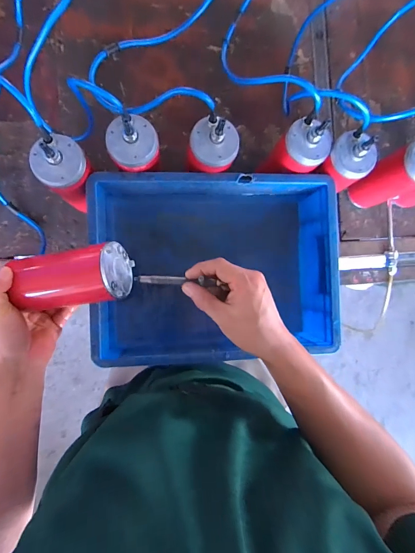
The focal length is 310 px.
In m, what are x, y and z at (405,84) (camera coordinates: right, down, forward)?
(0.442, -0.428, 0.681)

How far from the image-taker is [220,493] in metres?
0.240

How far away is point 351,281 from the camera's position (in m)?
0.670

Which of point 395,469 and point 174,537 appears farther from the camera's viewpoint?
point 395,469

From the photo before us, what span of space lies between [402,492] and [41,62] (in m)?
0.875

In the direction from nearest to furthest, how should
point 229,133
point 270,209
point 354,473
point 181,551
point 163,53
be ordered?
1. point 181,551
2. point 354,473
3. point 229,133
4. point 270,209
5. point 163,53

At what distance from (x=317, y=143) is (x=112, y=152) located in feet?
1.017

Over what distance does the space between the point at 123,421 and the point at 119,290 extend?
0.518ft

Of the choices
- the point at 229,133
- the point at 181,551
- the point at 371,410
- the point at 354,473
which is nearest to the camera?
the point at 181,551

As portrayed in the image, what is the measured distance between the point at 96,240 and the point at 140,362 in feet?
0.652

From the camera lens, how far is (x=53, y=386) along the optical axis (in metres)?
1.370

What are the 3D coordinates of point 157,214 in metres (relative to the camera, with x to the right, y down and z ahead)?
(-0.094, -0.118, 0.580)

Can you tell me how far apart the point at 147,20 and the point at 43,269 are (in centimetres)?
55.1

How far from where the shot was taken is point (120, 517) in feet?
0.750

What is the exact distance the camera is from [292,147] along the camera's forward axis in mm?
476

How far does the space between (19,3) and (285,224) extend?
56.5cm

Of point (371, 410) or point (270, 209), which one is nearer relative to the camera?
point (270, 209)

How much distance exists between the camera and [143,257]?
59.1 cm

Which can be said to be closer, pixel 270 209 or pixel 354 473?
pixel 354 473

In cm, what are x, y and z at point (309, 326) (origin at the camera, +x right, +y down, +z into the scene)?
(19.8, 9.7, 59.2)

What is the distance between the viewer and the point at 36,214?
0.591 m

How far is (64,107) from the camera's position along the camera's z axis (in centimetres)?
59.8

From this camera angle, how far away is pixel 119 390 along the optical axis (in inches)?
20.91
